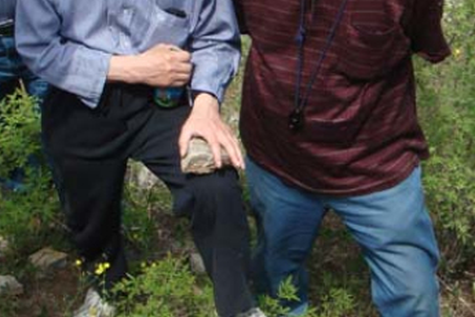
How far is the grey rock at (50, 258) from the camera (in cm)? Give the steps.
Opposite edges: (28, 266), (66, 253)
Actual span ≈ 16.6 cm
Span in pixels = √((66 - 28)² + (266 - 253)²) = 40 px
Focal length ≈ 950 px
Distance = focal length × actual span / span in pixels = 950 × 16.6 / 40 = 394.3 cm
